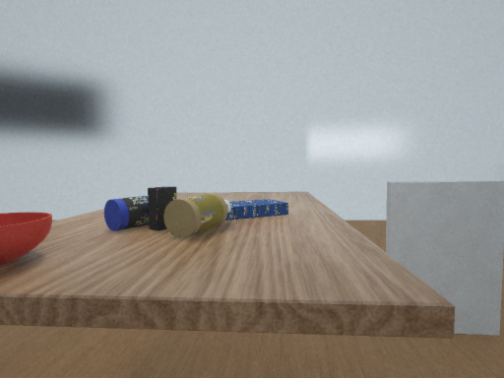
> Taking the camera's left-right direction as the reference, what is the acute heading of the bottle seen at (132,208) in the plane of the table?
~54 degrees
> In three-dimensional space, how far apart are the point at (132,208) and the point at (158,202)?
~2.1 inches
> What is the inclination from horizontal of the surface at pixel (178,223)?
~90 degrees
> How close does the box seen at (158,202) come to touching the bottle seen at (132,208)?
~0.7 inches
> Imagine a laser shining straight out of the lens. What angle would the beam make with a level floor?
~4 degrees
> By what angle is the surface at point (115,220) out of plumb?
~1 degree
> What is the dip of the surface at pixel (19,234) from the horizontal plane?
~79 degrees
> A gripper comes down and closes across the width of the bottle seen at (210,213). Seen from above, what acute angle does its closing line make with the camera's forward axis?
~66 degrees
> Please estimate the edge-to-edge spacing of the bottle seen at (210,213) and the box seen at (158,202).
~1.2 inches
